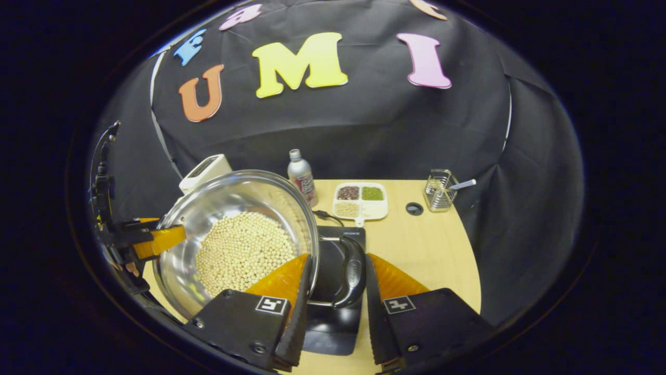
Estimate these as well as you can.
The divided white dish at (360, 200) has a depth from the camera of 19.7 inches.
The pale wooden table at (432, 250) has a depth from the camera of 13.2 inches.
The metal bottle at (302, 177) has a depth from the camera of 17.5 inches.
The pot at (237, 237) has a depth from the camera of 8.6 inches.
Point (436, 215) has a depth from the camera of 16.5 inches.
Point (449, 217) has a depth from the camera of 15.9 inches.
